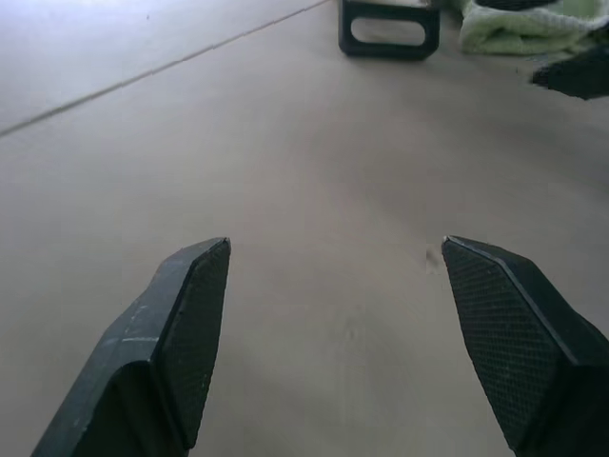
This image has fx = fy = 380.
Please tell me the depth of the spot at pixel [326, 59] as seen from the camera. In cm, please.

27.7

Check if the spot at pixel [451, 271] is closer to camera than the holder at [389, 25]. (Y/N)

Y

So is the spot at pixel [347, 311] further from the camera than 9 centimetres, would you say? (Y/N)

Y

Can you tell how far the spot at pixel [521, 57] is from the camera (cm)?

31.6

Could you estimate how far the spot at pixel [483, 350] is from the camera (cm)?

8.0

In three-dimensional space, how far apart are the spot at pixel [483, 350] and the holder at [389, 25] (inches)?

11.3

